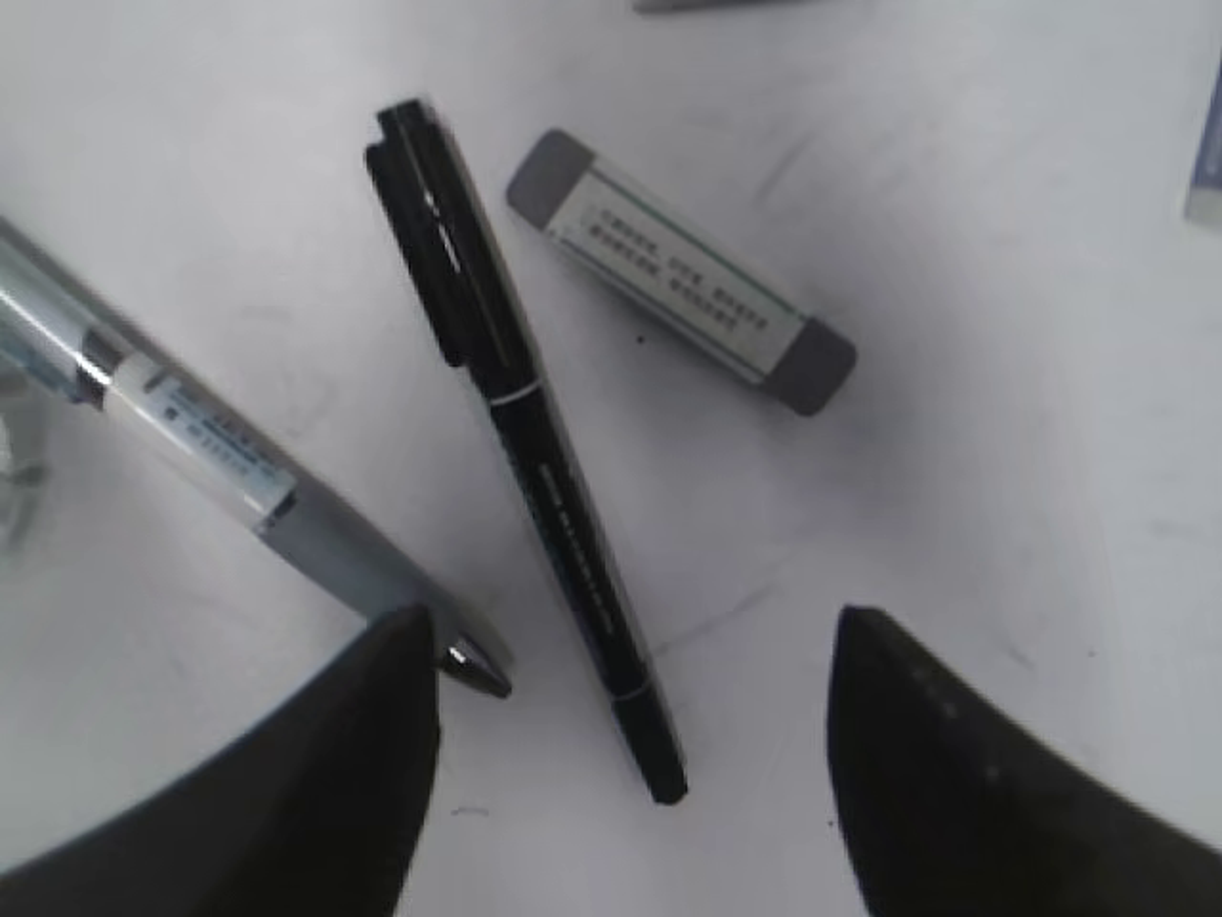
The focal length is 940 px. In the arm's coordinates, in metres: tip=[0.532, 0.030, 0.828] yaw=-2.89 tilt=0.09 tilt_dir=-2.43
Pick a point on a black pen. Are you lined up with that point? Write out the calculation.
Black pen: at (524, 430)
Spot straight below the gripper: (600, 495)
Offset right in the picture: about -0.014 m
Offset up in the picture: about 0.015 m
Picture right, in the arm's axes = (cos(yaw), sin(yaw)) = (cos(-2.89), sin(-2.89)) = (-0.969, -0.249)
Picture up, in the arm's axes = (-sin(yaw), cos(yaw)) = (0.249, -0.969)
Move = offset right * picture right + offset up * picture up = -0.014 * (-0.969, -0.249) + 0.015 * (0.249, -0.969) = (0.017, -0.011) m
New position = tip + move = (0.532, 0.030) + (0.017, -0.011) = (0.549, 0.019) m
Distance to move = sqrt(0.017^2 + (-0.011)^2) = 0.02025 m
Lined up (within 0.02 m)? 0.02025 >= 0.02, so no
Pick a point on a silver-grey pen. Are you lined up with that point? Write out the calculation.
Silver-grey pen: at (230, 478)
Spot straight below the gripper: (600, 495)
Offset right in the picture: about -0.064 m
Offset up in the picture: about 0.006 m
Picture right, in the arm's axes = (cos(yaw), sin(yaw)) = (cos(-2.89), sin(-2.89)) = (-0.969, -0.249)
Picture up, in the arm's axes = (-sin(yaw), cos(yaw)) = (0.249, -0.969)
Move = offset right * picture right + offset up * picture up = -0.064 * (-0.969, -0.249) + 0.006 * (0.249, -0.969) = (0.064, 0.010) m
New position = tip + move = (0.532, 0.030) + (0.064, 0.010) = (0.596, 0.040) m
Distance to move = sqrt(0.064^2 + 0.010^2) = 0.065 m
Lined up (within 0.02 m)? 0.065 >= 0.02, so no
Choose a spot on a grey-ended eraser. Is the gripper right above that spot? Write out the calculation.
Grey-ended eraser: at (678, 274)
Spot straight below the gripper: (600, 495)
Offset right in the picture: about 0.013 m
Offset up in the picture: about 0.042 m
Picture right, in the arm's axes = (cos(yaw), sin(yaw)) = (cos(-2.89), sin(-2.89)) = (-0.969, -0.249)
Picture up, in the arm's axes = (-sin(yaw), cos(yaw)) = (0.249, -0.969)
Move = offset right * picture right + offset up * picture up = 0.013 * (-0.969, -0.249) + 0.042 * (0.249, -0.969) = (-0.002, -0.044) m
New position = tip + move = (0.532, 0.030) + (-0.002, -0.044) = (0.530, -0.014) m
Distance to move = sqrt((-0.002)^2 + (-0.044)^2) = 0.044 m
Lined up (within 0.02 m)? 0.044 >= 0.02, so no
